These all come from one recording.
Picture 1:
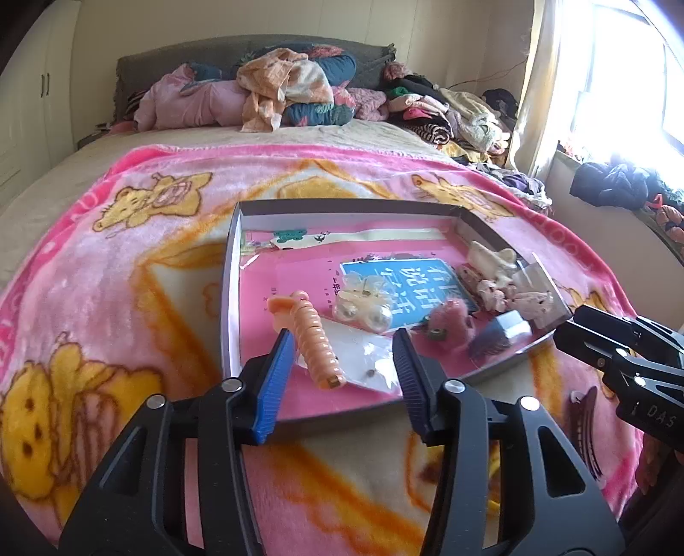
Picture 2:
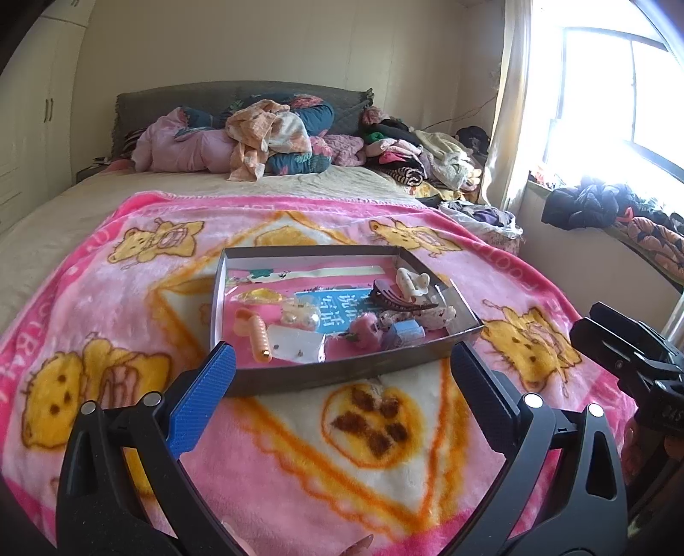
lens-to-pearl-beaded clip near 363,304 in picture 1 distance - 18.2 cm.
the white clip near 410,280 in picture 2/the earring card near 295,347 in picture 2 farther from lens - The white clip.
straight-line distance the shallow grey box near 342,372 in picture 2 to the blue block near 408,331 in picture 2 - 7.7 cm.
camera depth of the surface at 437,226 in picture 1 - 34.5 cm.
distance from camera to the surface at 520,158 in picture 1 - 138.2 cm.
